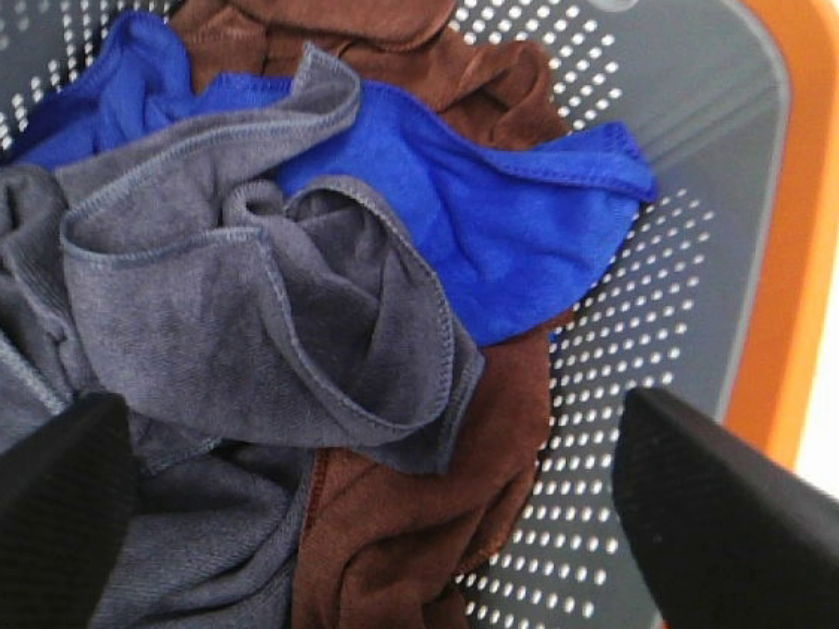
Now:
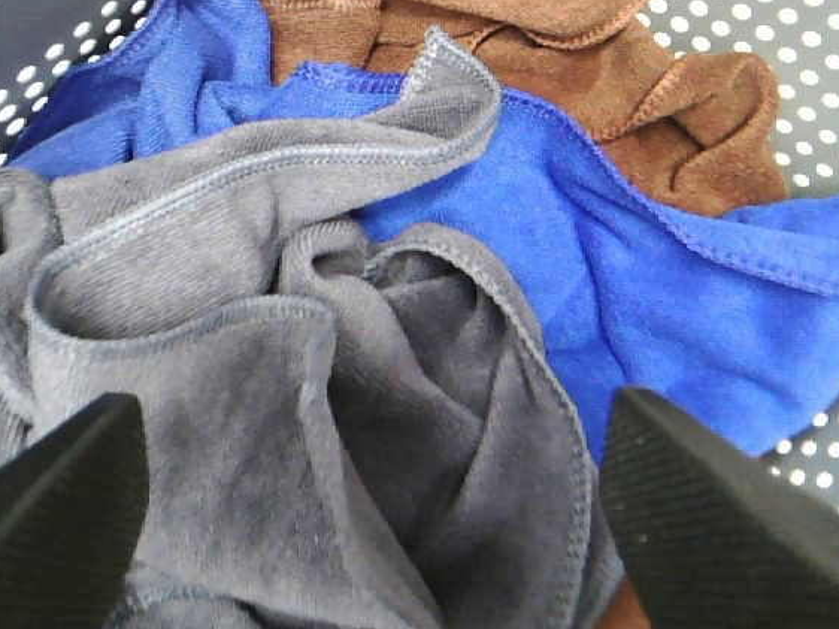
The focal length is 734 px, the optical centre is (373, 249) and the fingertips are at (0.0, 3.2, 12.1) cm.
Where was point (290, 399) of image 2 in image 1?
[244, 298]
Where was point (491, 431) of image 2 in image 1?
[385, 302]
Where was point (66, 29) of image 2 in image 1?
[43, 66]
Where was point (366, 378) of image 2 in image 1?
[295, 276]
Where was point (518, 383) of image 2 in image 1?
[399, 270]
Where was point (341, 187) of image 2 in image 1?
[259, 152]
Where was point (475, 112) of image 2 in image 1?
[344, 96]
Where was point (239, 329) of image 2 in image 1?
[203, 251]
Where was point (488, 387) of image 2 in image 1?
[380, 279]
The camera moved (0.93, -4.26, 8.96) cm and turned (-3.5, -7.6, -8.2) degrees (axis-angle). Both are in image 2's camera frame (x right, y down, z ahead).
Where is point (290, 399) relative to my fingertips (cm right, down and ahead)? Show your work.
Match in image 1: (244, 298)
Lens distortion: small
Without the rotation = (244, 298) rotated by (3.5, 7.6, 8.2) degrees = (340, 241)
Shift in y = 241 - 399 = -158 px
Pixels from centre = 241 - 249 = -8 px
Depth = (focal length · move down - pixels from centre · move ahead) / shift = (734 · (-4.26) - (-8) · 8.96) / (-158) = (-3126.84 - (-71.68)) / (-158) = -3055.16 / (-158) = 19.3 cm
Right of the camera = (x - centre x) · depth / focal length = (290 - 373) · 19.3 / 734 = -2.2 cm
Down from the camera = (y - centre y) · depth / focal length = (399 - 249) · 19.3 / 734 = 3.9 cm
Offset = (right, down, depth) - fingertips = (-2.2, 3.9, 19.3) - (0.0, 3.2, 12.1) = (-2.2, 0.7, 7.2) cm
Is that point where the fingertips would close? no
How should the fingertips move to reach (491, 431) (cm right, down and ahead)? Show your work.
Match in image 1: (385, 302)
Lens distortion: small
Without the rotation = (385, 302) rotated by (3.5, 7.6, 8.2) degrees = (478, 266)
Shift in y = 266 - 431 = -165 px
Pixels from centre = 266 - 249 = 17 px
Depth = (focal length · move down - pixels from centre · move ahead) / shift = (734 · (-4.26) - 17 · 8.96) / (-165) = (-3126.84 - 152.32) / (-165) = -3279.16 / (-165) = 19.9 cm
Right of the camera = (x - centre x) · depth / focal length = (491 - 373) · 19.9 / 734 = 3.2 cm
Down from the camera = (y - centre y) · depth / focal length = (431 - 249) · 19.9 / 734 = 4.9 cm
Offset = (right, down, depth) - fingertips = (3.2, 4.9, 19.9) - (0.0, 3.2, 12.1) = (3.2, 1.7, 7.8) cm
Is that point where the fingertips would close? no
